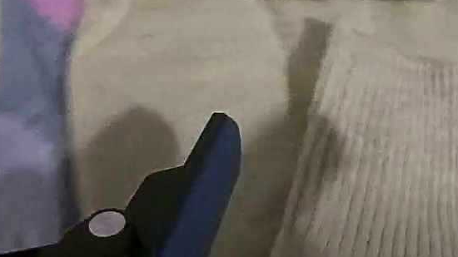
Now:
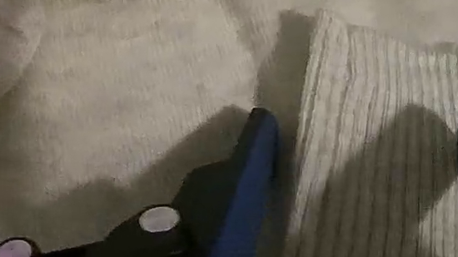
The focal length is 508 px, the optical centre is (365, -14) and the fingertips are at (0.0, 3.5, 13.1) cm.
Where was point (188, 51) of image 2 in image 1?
[236, 33]
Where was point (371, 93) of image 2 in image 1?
[368, 81]
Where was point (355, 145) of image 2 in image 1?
[352, 114]
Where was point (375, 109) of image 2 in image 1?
[368, 89]
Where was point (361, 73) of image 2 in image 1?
[362, 66]
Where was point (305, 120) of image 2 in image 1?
[318, 91]
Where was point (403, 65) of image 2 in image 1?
[392, 65]
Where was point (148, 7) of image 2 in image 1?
out of view
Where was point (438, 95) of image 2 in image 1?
[416, 89]
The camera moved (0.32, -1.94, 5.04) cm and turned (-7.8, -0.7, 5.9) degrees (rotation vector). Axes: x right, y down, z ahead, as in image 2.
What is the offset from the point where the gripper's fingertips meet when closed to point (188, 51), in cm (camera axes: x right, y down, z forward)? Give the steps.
In image 1: (236, 33)
Lens distortion: noticeable, but triangulation still works here
Corrected for the turn = (236, 33) rotated by (7.8, 0.7, -5.9) degrees = (245, -24)
Shift in y = -24 - 51 = -75 px
Pixels from centre = -24 - (-14) = -10 px
Depth = (focal length · move down - pixels from centre · move ahead) / shift = (508 · (-1.94) - (-10) · 5.04) / (-75) = (-985.52 - (-50.4)) / (-75) = -935.12 / (-75) = 12.5 cm
Right of the camera ≈ -4.6 cm
Down from the camera ≈ 1.7 cm
From the fingertips = (right, down, depth) - fingertips = (-4.6, 1.7, 12.5) - (0.0, 3.5, 13.1) = (-4.6, -1.8, -0.6) cm
Would closing now pinch that exact spot? no
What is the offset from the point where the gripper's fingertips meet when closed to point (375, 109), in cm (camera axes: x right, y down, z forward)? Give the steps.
In image 1: (368, 89)
Lens distortion: small
Corrected for the turn = (368, 89) rotated by (7.8, 0.7, -5.9) degrees = (381, 17)
Shift in y = 17 - 109 = -92 px
Pixels from centre = 17 - (-14) = 31 px
Depth = (focal length · move down - pixels from centre · move ahead) / shift = (508 · (-1.94) - 31 · 5.04) / (-92) = (-985.52 - 156.24) / (-92) = -1141.76 / (-92) = 12.4 cm
Right of the camera = (x - centre x) · depth / focal length = (375 - 365) · 12.4 / 508 = 0.2 cm
Down from the camera = (y - centre y) · depth / focal length = (109 - (-14)) · 12.4 / 508 = 3.0 cm
From the fingertips = (right, down, depth) - fingertips = (0.2, 3.0, 12.4) - (0.0, 3.5, 13.1) = (0.2, -0.5, -0.7) cm
Would closing now pinch that exact spot? yes
